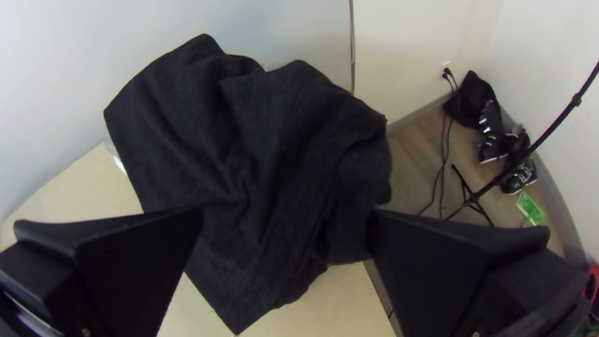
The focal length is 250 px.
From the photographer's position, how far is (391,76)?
0.883m

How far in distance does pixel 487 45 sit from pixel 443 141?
2.046 ft

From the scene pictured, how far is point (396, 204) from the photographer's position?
1.195 metres

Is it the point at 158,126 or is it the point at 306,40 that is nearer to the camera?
the point at 158,126

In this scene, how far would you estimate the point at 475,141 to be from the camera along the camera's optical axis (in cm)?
125.3

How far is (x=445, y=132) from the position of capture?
4.278ft

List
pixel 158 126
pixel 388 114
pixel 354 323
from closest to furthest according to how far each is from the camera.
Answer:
1. pixel 158 126
2. pixel 354 323
3. pixel 388 114

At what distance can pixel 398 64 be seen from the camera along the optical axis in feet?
2.738

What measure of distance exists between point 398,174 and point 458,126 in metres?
0.534

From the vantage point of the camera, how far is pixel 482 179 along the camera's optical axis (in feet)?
3.797

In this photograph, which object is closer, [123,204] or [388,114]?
[123,204]

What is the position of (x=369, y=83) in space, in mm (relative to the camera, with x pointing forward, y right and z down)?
(863, 259, -306)

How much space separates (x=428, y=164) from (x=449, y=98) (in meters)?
0.464

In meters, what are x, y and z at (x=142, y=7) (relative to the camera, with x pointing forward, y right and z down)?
(0.330, -0.286, -0.294)

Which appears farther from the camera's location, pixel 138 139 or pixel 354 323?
pixel 354 323

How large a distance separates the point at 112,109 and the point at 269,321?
33.8 centimetres

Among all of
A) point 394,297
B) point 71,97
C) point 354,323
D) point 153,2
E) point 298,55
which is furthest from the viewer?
point 298,55

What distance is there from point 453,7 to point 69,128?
1.272 meters

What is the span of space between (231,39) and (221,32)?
1.22 inches

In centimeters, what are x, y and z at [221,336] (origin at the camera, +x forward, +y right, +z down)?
(28.1, -10.1, 23.4)

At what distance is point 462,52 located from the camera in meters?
0.949

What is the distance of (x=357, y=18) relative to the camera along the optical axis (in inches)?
22.96

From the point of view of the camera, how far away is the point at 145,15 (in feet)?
1.141
